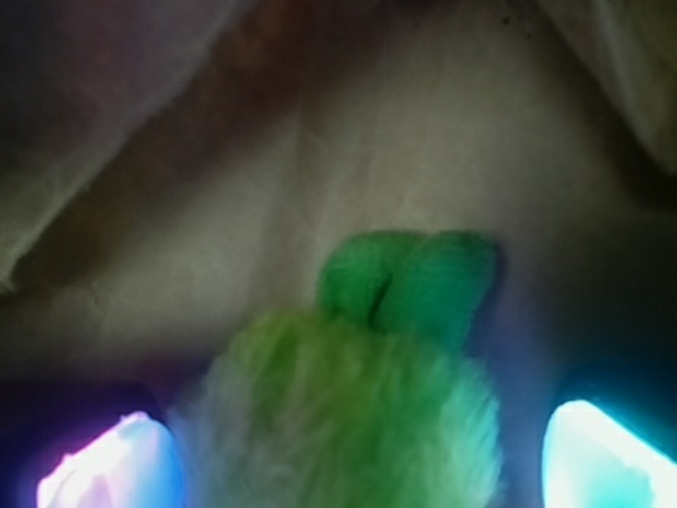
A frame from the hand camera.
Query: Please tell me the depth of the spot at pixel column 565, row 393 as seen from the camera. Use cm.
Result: About 6.8 cm from the camera.
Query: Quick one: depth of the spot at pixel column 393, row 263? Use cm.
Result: The depth is 6.7 cm.
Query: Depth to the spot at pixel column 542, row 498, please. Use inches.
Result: Somewhere near 2.8 in.
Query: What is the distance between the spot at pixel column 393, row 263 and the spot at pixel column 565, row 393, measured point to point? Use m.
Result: About 0.031 m apart.
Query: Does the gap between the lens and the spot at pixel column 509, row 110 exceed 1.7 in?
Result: Yes.
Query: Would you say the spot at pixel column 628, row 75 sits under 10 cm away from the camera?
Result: Yes.
